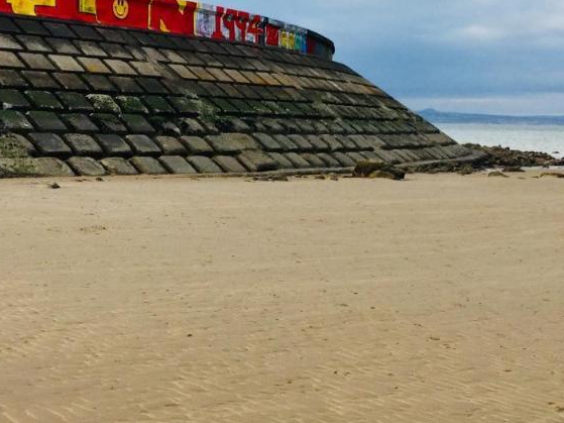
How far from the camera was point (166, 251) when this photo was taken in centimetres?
782

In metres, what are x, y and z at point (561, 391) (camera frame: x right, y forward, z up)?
(1.61, 4.47, -1.03)

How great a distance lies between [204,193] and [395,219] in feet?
11.7

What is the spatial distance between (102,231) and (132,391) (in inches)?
190

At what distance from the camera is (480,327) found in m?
5.70

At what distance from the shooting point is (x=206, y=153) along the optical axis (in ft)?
58.1

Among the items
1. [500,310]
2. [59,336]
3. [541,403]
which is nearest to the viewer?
[541,403]

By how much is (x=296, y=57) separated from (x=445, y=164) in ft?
24.0

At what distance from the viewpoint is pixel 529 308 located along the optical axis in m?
6.31

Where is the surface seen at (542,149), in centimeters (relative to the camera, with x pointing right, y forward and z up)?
(1819, 5337, 429)

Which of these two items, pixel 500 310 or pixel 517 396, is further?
pixel 500 310

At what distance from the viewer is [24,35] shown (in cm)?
1874

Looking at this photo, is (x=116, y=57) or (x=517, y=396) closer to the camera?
(x=517, y=396)

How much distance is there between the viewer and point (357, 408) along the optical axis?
13.5 feet

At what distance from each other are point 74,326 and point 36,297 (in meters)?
0.82

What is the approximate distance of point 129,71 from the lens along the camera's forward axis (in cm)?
1949

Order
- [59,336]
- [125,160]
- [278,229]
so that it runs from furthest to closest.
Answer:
[125,160]
[278,229]
[59,336]

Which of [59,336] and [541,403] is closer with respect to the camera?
[541,403]

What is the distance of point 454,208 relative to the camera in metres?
12.6

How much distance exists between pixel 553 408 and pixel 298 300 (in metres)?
2.43

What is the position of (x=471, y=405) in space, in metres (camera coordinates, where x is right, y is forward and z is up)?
(1.02, 4.20, -1.03)

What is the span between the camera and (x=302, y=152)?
19.9 m

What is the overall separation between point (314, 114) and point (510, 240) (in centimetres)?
1358
